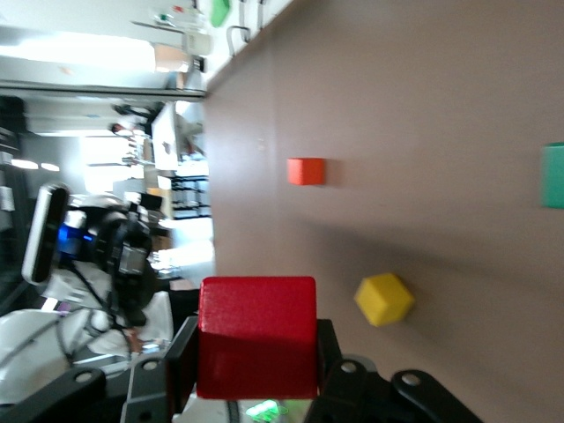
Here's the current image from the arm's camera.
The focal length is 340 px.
foreground pick, point x=297, y=269 vs point x=478, y=112: point x=478, y=112
foreground pick, the red block located at x=256, y=337 vs point x=270, y=129: the red block located at x=256, y=337
foreground pick, point x=298, y=196 vs point x=474, y=14: point x=474, y=14
foreground pick, point x=546, y=252 vs point x=420, y=25: point x=546, y=252
